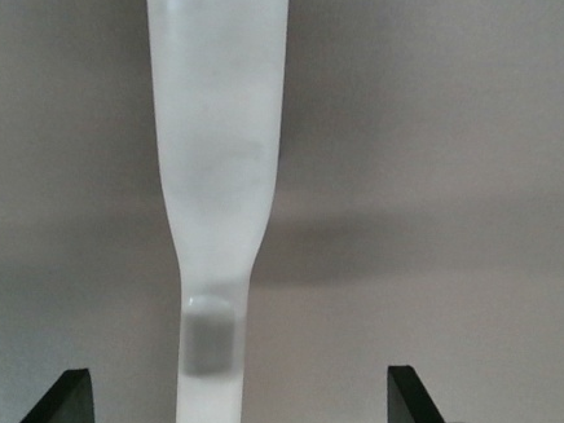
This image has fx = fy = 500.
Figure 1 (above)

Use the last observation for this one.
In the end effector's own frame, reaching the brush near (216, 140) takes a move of 0.7 centimetres left, 7.7 centimetres up and 0.2 centimetres forward.
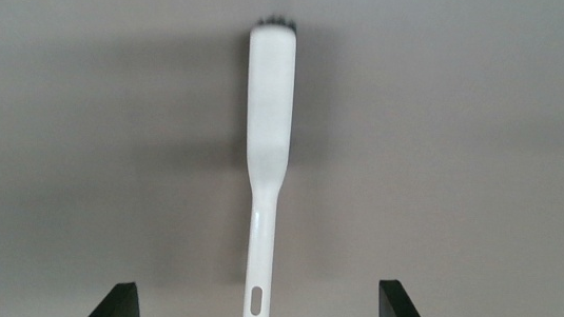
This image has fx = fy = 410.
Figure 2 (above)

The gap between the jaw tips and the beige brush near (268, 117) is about 21.4 centimetres.
